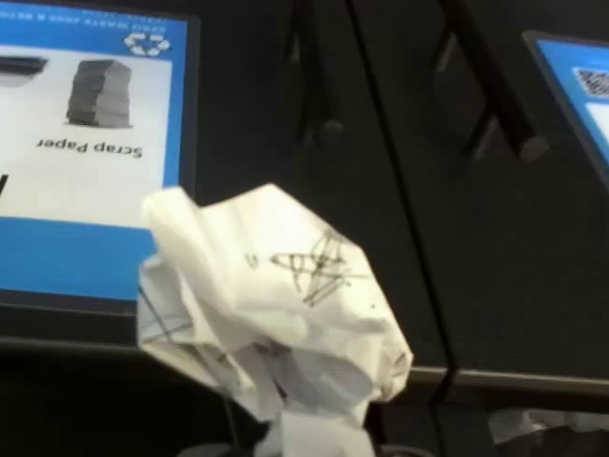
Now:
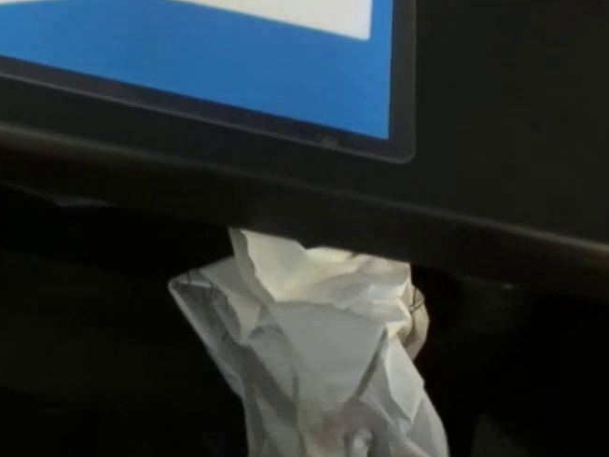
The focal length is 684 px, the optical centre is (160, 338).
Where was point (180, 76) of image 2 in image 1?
[23, 275]
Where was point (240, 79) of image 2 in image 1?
[67, 271]
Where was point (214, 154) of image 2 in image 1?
[49, 331]
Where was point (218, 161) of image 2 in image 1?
[53, 337]
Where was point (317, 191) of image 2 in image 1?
[125, 349]
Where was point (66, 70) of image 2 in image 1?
out of view
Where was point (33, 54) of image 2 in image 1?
out of view
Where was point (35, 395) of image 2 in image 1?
out of view
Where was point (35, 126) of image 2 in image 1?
out of view
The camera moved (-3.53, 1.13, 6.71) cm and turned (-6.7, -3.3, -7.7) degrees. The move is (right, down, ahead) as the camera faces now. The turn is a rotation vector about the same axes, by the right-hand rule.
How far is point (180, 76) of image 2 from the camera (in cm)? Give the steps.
Same point in image 1: (23, 275)
Lens distortion: small
With the camera's turn undone = (23, 275) rotated by (6.7, 3.3, 7.7) degrees = (76, 179)
Disparity in x = 76 - 180 = -104 px
Pixels from centre = 76 - 160 = -84 px
Depth = (focal length * move right - pixels from centre * move ahead) / disparity = (684 * (-3.53) - (-84) * 6.71) / (-104) = (-2414.52 - (-563.64)) / (-104) = -1850.88 / (-104) = 17.8 cm
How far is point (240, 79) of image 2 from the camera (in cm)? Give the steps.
Same point in image 1: (67, 271)
Lens distortion: small
With the camera's turn undone = (67, 271) rotated by (6.7, 3.3, 7.7) degrees = (121, 180)
Disparity in x = 121 - 240 = -119 px
Pixels from centre = 121 - 160 = -39 px
Depth = (focal length * move right - pixels from centre * move ahead) / disparity = (684 * (-3.53) - (-39) * 6.71) / (-119) = (-2414.52 - (-261.69)) / (-119) = -2152.83 / (-119) = 18.1 cm
